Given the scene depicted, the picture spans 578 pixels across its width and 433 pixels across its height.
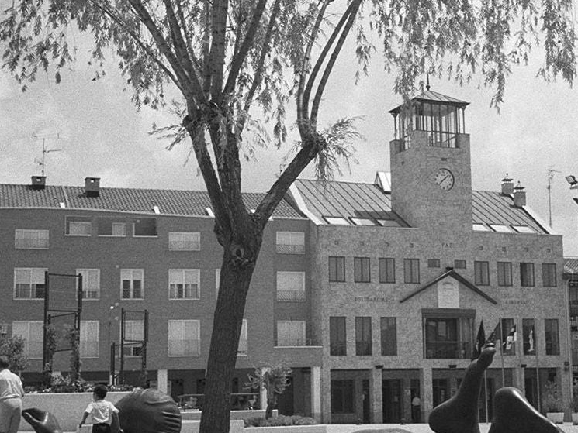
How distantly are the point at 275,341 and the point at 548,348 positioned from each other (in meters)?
18.8

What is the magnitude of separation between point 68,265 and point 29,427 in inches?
1341

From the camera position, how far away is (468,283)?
232 feet

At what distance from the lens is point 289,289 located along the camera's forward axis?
69740 millimetres

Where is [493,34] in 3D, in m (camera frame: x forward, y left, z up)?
(16.63, -3.21, 2.87)

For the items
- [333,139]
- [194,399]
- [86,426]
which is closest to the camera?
[333,139]

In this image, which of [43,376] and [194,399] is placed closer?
[43,376]

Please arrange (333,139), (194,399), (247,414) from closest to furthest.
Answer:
(333,139), (247,414), (194,399)

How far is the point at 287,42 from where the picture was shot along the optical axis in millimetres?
16491

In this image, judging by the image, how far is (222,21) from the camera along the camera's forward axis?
14.7 metres

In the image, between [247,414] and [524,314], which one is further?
[524,314]

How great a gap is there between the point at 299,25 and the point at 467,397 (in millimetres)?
11436

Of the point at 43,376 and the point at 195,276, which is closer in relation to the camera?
the point at 43,376

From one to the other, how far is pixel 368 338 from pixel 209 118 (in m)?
55.6

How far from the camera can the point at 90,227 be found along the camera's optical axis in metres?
67.4

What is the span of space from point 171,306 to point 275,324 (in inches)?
264

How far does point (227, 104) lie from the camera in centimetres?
1445

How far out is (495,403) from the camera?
2231 centimetres

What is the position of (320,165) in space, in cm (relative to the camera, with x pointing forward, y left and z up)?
(1518, -44, 73)

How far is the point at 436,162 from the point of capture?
72.1 meters

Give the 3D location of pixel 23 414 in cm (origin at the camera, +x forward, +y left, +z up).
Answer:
(2155, 518, -388)

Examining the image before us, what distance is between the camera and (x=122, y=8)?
1628cm

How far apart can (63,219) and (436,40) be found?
5226 centimetres
